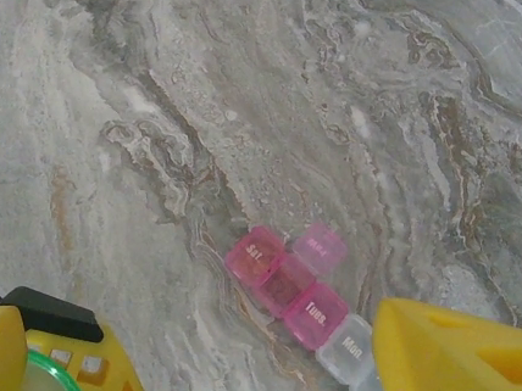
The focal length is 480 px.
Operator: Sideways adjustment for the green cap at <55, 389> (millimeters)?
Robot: 40 millimeters left
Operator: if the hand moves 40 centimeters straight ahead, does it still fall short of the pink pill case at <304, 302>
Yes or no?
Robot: no
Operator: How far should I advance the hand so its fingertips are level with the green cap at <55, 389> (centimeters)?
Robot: ~2.3 centimeters
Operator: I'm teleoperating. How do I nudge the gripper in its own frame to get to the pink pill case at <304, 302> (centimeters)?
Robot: 7.5 centimeters right, 16.2 centimeters down, 17.6 centimeters forward
